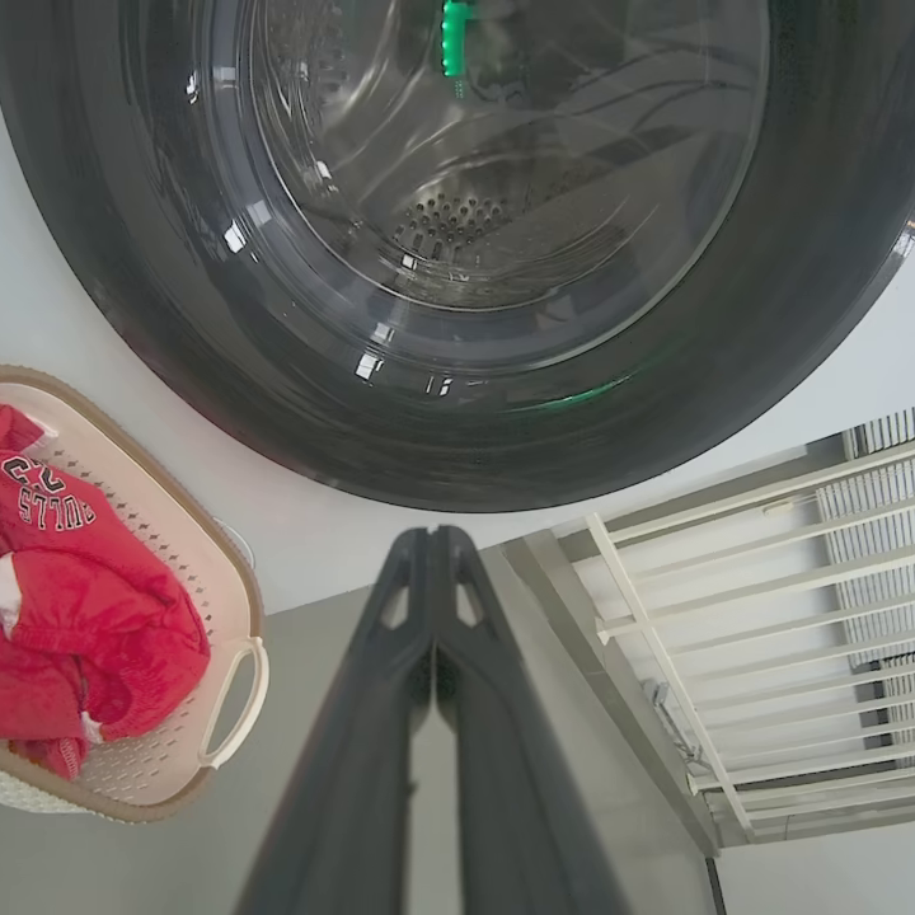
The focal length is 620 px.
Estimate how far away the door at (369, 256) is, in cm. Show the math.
True span ~ 47.9 cm
Edge pixels: (65, 256), (906, 256)
Span in pixels = 906 - 65 = 841 px
Distance from the camera = focal length * true span / span in pixels = 620 * 47.9 / 841 = 35.3 cm
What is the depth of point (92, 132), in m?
0.331
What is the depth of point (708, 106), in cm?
33.0
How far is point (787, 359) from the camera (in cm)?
36.5
